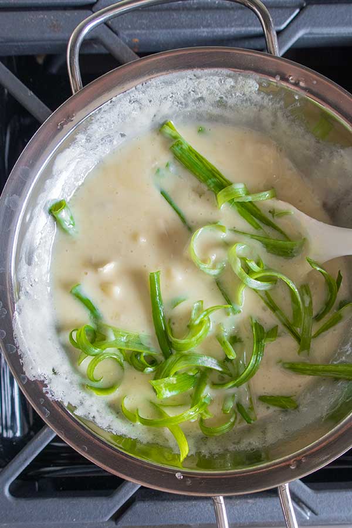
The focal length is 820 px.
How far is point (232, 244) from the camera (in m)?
0.548
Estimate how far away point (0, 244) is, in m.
0.512
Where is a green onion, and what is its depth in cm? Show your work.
Pixel: (213, 177)
Opposite edges: (160, 129), (287, 238)
Size in the image = √((287 - 160)² + (238 - 129)²) = 167 px
Physical size ≈ 11.2 cm
Depth = focal length · physical size / size in the image = 820 · 11.2 / 167 = 55.0 cm
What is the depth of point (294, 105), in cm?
52.7
